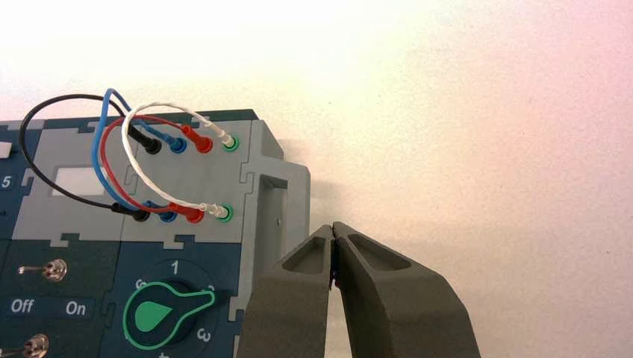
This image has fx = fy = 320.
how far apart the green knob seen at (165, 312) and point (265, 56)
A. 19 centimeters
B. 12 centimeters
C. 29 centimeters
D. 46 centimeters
C.
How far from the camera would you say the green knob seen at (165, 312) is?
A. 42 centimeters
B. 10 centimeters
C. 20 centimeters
C.
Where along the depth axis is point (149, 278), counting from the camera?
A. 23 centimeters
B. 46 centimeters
A.
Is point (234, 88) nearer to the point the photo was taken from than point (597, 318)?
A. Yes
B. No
B.
